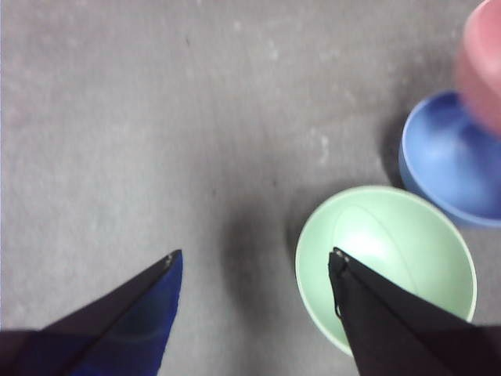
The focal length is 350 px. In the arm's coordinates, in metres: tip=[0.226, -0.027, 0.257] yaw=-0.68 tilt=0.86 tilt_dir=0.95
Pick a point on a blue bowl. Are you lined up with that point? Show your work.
Blue bowl: at (449, 160)
Going straight down, the gripper lands at: (275, 337)
Gap right in the picture ≈ 0.209 m
Gap up in the picture ≈ 0.187 m
Picture right, in the arm's axes = (cos(yaw), sin(yaw)) = (cos(-0.68), sin(-0.68)) = (0.778, -0.629)
Picture up, in the arm's axes = (-sin(yaw), cos(yaw)) = (0.629, 0.778)
Move = gap right × picture right + gap up × picture up = 0.209 × (0.778, -0.629) + 0.187 × (0.629, 0.778) = (0.280, 0.014) m
Goal = tip + move = (0.226, -0.027) + (0.280, 0.014) = (0.506, -0.013) m
Distance to move = √(0.280² + 0.014²) = 0.280 m
Lined up (within 0.02 m)? 0.280 ≥ 0.02, so no
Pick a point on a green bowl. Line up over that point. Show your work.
Green bowl: at (390, 229)
Going straight down, the gripper lands at: (275, 337)
Gap right in the picture ≈ 0.120 m
Gap up in the picture ≈ 0.096 m
Picture right, in the arm's axes = (cos(yaw), sin(yaw)) = (cos(-0.68), sin(-0.68)) = (0.778, -0.629)
Picture up, in the arm's axes = (-sin(yaw), cos(yaw)) = (0.629, 0.778)
Move = gap right × picture right + gap up × picture up = 0.120 × (0.778, -0.629) + 0.096 × (0.629, 0.778) = (0.154, -0.001) m
Goal = tip + move = (0.226, -0.027) + (0.154, -0.001) = (0.380, -0.028) m
Distance to move = √(0.154² + (-0.001)²) = 0.154 m
Lined up already (within 0.02 m)? 0.154 ≥ 0.02, so no
